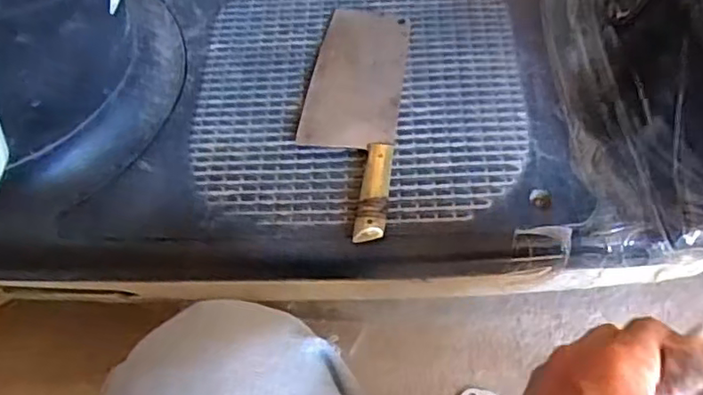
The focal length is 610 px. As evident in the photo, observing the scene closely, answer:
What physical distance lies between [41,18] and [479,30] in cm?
32.6

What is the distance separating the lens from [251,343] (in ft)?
0.920

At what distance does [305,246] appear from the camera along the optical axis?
433mm

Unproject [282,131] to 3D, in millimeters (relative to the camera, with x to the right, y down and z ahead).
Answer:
(-53, -51, 478)

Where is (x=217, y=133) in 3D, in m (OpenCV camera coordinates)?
(-0.104, -0.050, 0.482)

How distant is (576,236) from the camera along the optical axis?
41.3cm

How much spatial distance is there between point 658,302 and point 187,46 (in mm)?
574

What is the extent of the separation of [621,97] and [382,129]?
175mm

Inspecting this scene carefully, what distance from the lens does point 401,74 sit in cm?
49.0

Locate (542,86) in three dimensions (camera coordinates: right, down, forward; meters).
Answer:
(0.150, -0.087, 0.473)

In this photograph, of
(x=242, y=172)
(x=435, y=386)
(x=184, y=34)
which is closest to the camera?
(x=242, y=172)

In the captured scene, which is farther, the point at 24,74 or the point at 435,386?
the point at 435,386

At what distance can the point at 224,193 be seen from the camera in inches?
17.78

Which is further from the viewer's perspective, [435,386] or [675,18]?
[435,386]

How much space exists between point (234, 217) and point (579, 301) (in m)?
0.446

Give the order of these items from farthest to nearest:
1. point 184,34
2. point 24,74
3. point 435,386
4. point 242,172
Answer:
1. point 435,386
2. point 184,34
3. point 242,172
4. point 24,74

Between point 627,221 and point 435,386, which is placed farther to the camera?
point 435,386

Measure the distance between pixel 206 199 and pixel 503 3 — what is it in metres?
0.301

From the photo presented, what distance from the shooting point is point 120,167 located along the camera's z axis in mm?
468

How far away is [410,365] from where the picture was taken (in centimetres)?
69.6

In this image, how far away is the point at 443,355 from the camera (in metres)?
0.689

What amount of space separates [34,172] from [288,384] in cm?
28.6

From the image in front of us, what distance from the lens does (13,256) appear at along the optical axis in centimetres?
46.7
